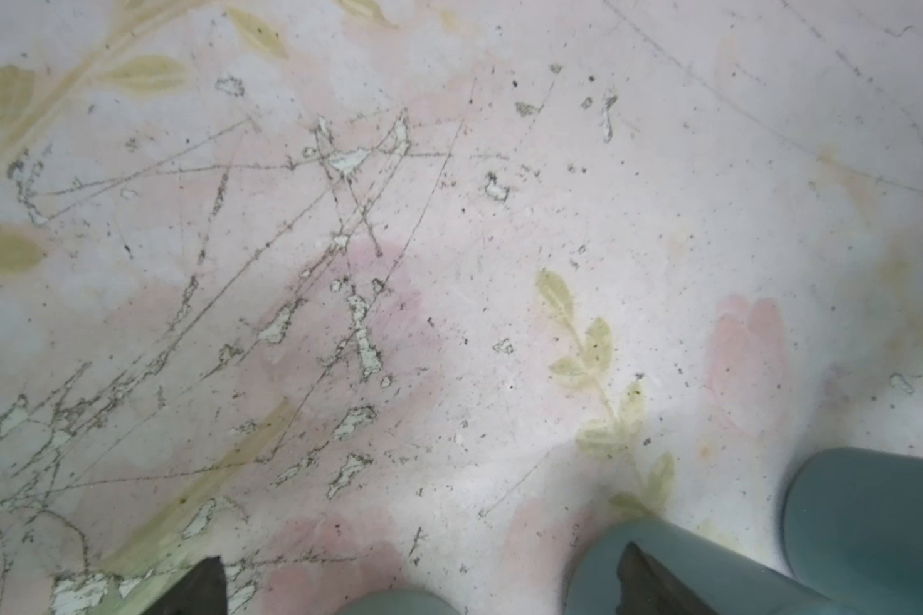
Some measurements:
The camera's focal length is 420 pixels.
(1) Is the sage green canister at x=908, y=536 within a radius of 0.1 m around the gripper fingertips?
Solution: nope
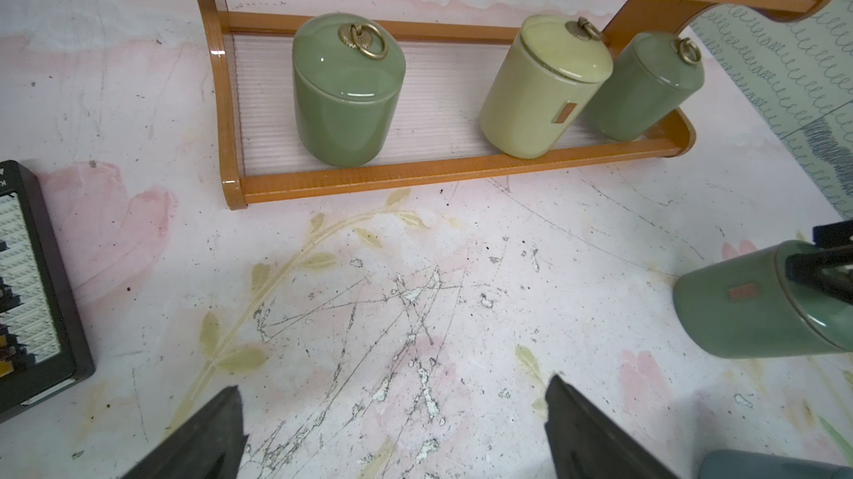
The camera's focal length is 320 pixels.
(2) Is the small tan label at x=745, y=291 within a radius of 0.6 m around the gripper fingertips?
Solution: yep
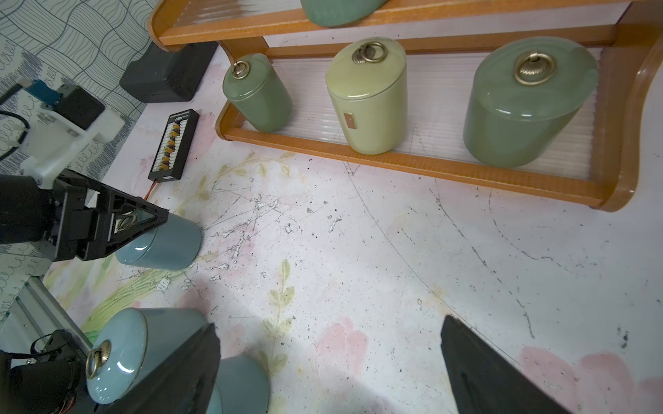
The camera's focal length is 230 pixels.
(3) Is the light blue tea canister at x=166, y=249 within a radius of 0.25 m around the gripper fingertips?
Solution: nope
